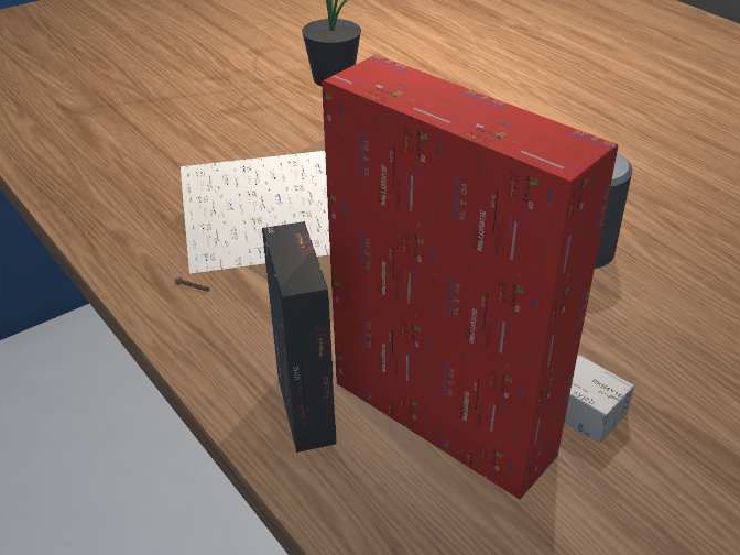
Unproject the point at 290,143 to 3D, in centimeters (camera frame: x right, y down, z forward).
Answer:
(-10.0, -16.8, 109.1)

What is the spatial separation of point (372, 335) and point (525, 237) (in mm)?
201

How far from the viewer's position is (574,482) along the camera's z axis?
2.228 ft

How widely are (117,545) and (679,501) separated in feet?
3.230

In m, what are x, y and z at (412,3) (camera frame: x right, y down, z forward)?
(0.071, -0.457, 1.445)

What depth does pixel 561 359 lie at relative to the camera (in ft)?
1.974

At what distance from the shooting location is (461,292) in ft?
1.945

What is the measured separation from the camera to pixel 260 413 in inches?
29.18

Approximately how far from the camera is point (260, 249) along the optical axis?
0.920 metres

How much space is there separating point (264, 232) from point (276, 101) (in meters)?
0.556

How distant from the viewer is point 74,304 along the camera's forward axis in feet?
5.928

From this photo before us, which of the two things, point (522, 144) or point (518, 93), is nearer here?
point (522, 144)

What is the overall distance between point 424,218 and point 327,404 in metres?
0.185

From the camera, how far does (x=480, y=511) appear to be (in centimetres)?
66.0

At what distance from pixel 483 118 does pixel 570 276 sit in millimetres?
115

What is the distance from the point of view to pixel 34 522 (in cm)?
141.1

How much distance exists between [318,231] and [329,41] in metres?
0.339

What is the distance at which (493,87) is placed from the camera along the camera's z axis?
3.964 feet

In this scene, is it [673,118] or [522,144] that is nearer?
[522,144]

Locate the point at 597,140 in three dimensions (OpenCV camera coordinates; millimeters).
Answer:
(138, -83, 520)
